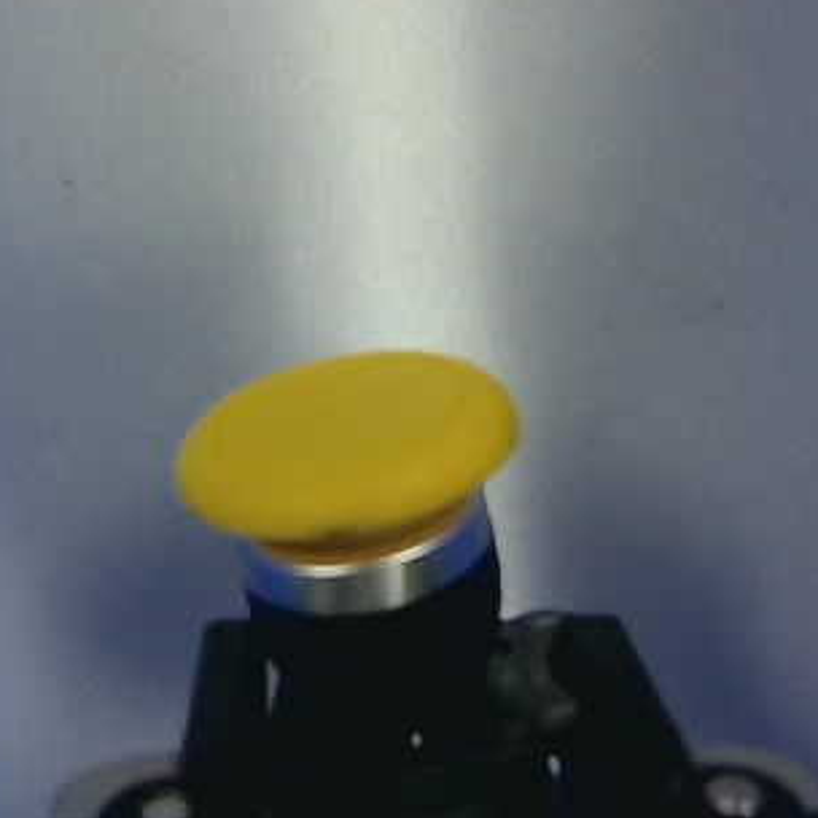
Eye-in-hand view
What's the biggest dimension of the yellow button in centimetres?
4.0
From where this photo was taken, how far away is the yellow button in centimetres?
14.3
